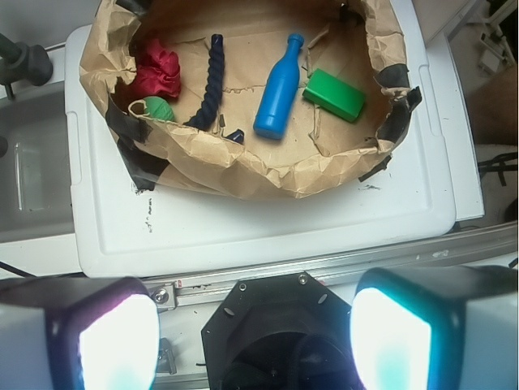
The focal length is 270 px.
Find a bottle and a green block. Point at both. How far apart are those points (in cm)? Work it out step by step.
Bottle: at (277, 89), depth: about 26.7 cm
Green block: at (334, 94), depth: about 27.1 cm
Difference in the image plane: about 5.9 cm
Depth difference = 27.1 - 26.7 = 0.4 cm
Distance = sqrt(difference in the image plane^2 + depth difference^2) = sqrt(5.9^2 + 0.4^2) = 5.9 cm
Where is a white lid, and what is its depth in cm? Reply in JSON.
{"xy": [268, 227], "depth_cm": 27.9}
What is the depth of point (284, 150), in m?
0.289
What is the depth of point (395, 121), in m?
0.180
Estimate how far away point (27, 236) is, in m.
0.283
